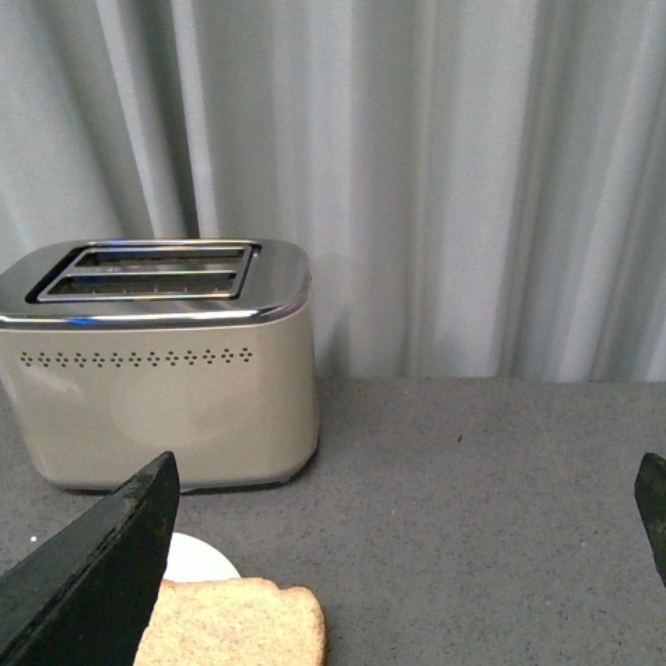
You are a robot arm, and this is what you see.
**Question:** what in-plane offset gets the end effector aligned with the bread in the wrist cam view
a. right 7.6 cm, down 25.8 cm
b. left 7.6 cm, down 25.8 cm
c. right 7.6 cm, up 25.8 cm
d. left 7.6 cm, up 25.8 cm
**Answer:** b

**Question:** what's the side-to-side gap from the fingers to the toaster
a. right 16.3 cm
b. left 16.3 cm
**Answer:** b

